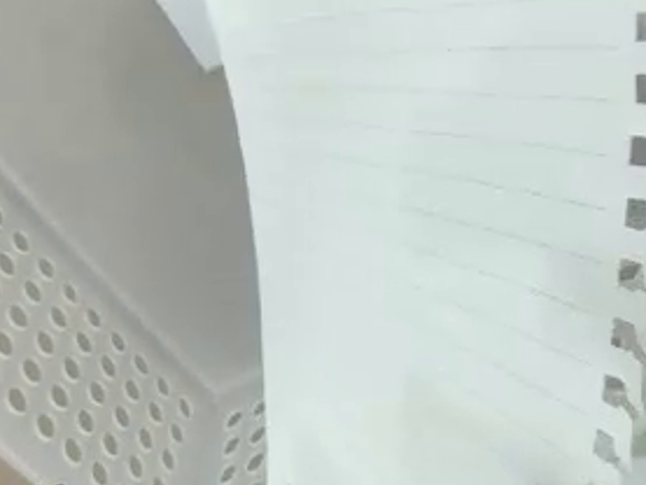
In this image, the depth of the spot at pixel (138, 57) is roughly 23.2 centimetres.
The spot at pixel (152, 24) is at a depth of 22.7 centimetres.
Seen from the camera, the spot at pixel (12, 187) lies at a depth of 25.8 centimetres.
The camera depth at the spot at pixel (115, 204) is 26.1 centimetres.
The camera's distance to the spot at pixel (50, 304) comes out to 25.7 centimetres.
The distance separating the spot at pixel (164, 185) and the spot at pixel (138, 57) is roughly 4.2 centimetres.
